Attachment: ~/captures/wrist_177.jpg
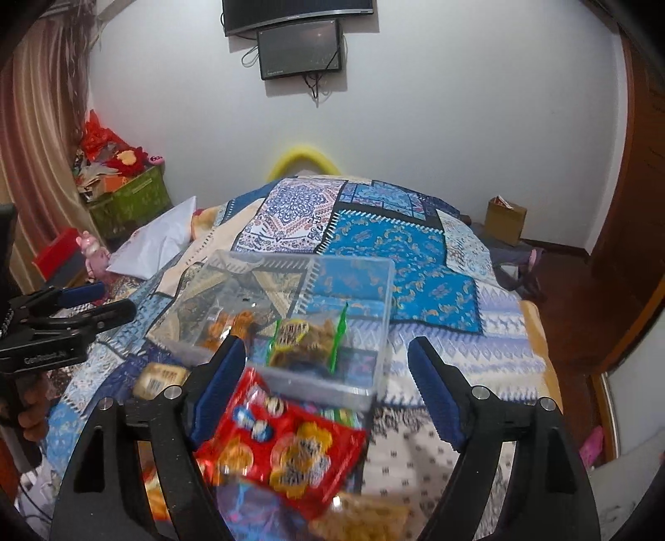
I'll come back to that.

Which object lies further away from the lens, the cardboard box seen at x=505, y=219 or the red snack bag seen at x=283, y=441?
the cardboard box
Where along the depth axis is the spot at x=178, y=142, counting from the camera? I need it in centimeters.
127.9 cm
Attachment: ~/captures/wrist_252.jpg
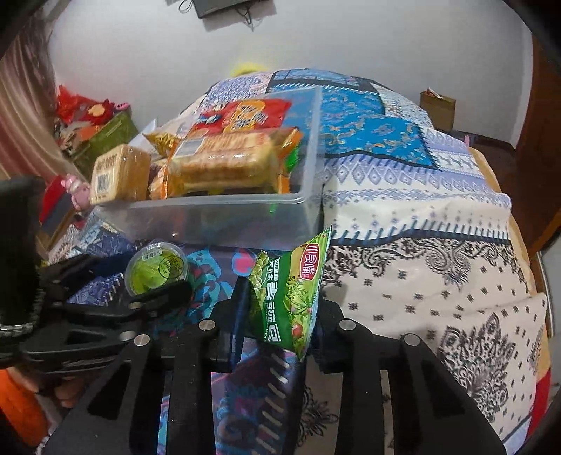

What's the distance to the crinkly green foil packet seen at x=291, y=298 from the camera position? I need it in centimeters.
9.3 cm
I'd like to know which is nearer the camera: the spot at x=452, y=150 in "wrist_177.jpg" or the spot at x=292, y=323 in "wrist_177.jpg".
the spot at x=292, y=323 in "wrist_177.jpg"
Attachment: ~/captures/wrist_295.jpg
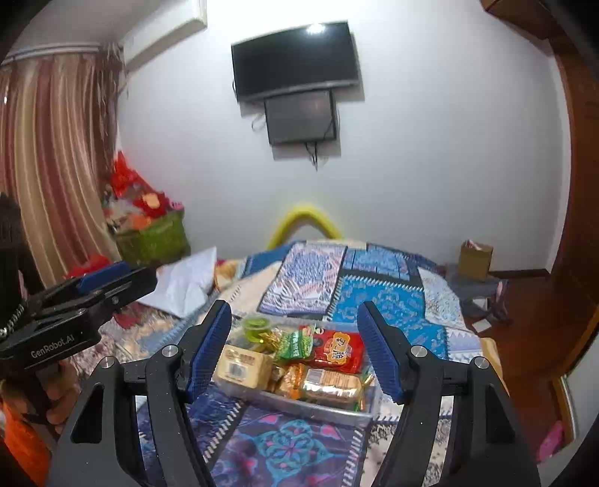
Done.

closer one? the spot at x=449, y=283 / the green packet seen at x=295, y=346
the green packet seen at x=295, y=346
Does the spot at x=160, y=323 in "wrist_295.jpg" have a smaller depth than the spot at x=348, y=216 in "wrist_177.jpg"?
no
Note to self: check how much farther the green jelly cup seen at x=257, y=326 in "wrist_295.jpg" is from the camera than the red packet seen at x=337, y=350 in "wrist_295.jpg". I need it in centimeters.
6.4 cm
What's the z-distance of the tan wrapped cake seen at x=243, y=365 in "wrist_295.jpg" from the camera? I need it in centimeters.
29.3 cm
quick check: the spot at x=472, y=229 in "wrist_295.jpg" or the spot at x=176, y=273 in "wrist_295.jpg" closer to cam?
the spot at x=176, y=273 in "wrist_295.jpg"
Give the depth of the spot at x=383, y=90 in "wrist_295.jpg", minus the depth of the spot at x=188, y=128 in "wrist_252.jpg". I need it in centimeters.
63.8 cm
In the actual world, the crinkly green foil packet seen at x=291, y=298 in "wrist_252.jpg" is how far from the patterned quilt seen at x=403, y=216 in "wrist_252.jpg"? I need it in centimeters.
12.5 cm
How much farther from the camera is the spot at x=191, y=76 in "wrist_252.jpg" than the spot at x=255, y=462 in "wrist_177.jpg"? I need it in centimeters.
90.0 cm
